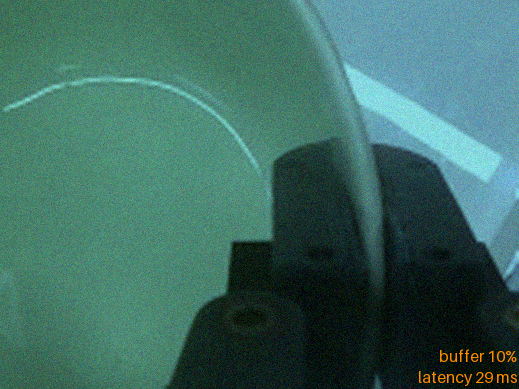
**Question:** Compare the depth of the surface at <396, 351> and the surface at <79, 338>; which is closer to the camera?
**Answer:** The surface at <396, 351>

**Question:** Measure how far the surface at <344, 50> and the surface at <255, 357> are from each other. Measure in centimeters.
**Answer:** 18.1 cm

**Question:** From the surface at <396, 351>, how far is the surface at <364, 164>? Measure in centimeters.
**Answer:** 2.2 cm

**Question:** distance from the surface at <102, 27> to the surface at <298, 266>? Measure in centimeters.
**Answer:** 8.6 cm

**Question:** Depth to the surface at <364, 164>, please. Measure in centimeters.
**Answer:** 8.7 cm

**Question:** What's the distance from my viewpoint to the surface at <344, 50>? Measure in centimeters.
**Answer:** 23.3 cm

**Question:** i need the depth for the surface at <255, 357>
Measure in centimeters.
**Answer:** 6.5 cm

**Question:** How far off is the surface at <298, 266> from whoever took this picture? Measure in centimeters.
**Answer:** 7.6 cm

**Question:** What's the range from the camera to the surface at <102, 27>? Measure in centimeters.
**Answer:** 14.3 cm

